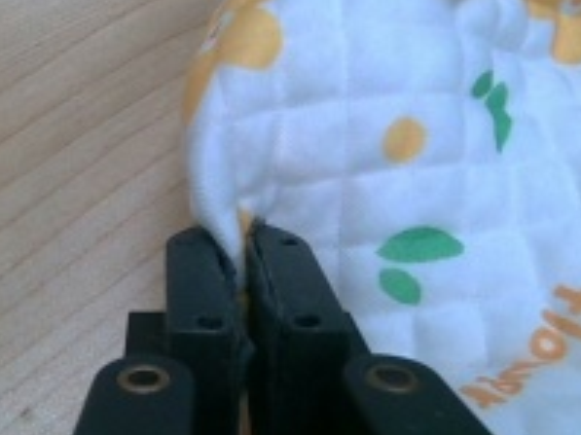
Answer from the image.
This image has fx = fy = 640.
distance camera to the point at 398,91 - 10.6 centimetres
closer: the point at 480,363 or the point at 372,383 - the point at 372,383
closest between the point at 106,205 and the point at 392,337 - the point at 392,337
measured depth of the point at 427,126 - 12.3 centimetres
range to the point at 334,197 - 10.8 centimetres
